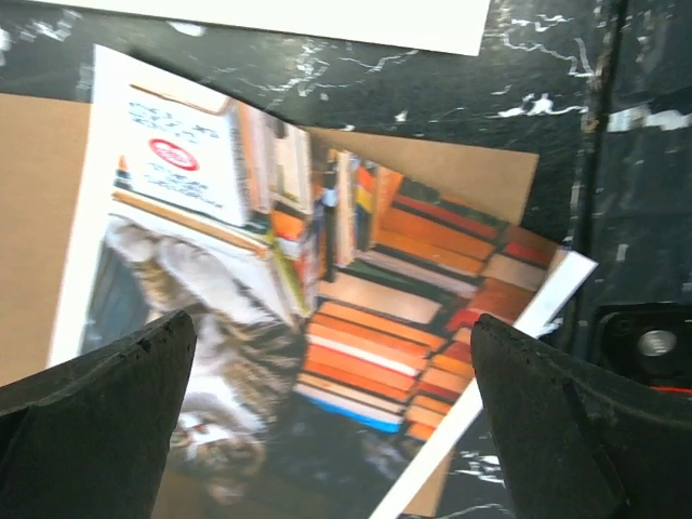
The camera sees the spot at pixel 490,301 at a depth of 0.30 m.
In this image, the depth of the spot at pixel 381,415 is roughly 0.34 m.
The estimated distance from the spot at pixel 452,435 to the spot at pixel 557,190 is 0.19 m.
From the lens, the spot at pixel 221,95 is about 0.25 m away.
